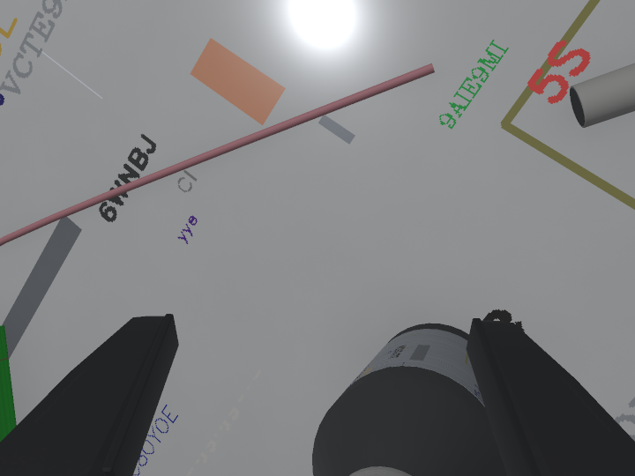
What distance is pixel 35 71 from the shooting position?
31.6 cm

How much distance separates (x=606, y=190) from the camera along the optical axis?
0.712 ft

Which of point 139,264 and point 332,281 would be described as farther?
point 139,264

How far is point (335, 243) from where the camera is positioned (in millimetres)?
256

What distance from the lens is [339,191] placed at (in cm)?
25.5

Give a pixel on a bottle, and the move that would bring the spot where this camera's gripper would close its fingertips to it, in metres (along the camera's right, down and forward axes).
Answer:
(411,413), offset (0.025, 0.029, 0.036)

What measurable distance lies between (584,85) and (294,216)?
0.142 meters

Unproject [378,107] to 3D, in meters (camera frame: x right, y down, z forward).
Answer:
(0.030, -0.063, 0.248)

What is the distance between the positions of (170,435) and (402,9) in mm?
258

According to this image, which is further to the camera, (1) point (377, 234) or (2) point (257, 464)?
(2) point (257, 464)

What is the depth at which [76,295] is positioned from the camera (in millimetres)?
308

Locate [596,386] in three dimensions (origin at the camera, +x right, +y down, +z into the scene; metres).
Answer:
(0.121, 0.064, 0.219)

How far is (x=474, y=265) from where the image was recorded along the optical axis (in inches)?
9.24

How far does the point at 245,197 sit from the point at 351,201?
5.8 cm

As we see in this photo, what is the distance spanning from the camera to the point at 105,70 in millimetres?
299

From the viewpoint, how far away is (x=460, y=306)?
23.7 centimetres

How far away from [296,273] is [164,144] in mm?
107

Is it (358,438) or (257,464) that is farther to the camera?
(257,464)
